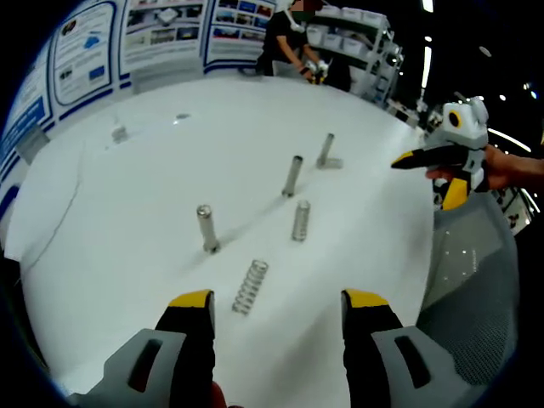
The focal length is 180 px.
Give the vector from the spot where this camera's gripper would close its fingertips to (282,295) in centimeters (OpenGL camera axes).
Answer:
(0.4, -2.2, -3.6)

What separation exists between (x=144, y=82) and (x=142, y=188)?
847 mm

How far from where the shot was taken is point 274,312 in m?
0.14

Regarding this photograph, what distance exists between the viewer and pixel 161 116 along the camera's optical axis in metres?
0.37

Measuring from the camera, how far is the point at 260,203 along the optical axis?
22.2cm

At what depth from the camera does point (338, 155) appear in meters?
0.35

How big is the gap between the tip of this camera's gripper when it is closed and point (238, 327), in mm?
55

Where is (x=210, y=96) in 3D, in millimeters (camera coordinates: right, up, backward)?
(-226, 391, -517)

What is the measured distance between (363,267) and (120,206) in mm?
316

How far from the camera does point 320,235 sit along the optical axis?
205 millimetres

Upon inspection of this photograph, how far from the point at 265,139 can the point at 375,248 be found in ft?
0.90

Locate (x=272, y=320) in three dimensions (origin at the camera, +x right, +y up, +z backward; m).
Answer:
(-0.002, -0.097, -0.135)

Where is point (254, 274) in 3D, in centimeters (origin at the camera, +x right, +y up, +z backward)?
(-1.9, -6.3, -16.1)

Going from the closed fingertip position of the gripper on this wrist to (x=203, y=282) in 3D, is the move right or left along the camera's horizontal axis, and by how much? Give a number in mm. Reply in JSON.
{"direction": "left", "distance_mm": 69}

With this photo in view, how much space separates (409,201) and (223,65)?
8.115ft

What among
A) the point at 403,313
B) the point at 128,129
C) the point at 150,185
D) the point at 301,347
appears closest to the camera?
the point at 301,347

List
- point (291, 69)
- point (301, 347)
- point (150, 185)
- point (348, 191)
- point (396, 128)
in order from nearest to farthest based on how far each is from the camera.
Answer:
point (301, 347)
point (150, 185)
point (348, 191)
point (396, 128)
point (291, 69)

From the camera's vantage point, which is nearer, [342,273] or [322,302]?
[322,302]

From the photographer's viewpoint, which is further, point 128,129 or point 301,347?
point 128,129

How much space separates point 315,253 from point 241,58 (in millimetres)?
2654

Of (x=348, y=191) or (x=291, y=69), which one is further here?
(x=291, y=69)

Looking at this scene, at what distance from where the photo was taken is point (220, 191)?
22.4cm

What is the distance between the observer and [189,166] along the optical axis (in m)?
0.25

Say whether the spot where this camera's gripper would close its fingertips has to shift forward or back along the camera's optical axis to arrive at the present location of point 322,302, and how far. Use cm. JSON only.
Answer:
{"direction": "forward", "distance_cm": 3.6}

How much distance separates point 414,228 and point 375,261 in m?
0.14

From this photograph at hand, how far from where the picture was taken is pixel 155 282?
0.13 meters

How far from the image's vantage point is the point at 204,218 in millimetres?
128
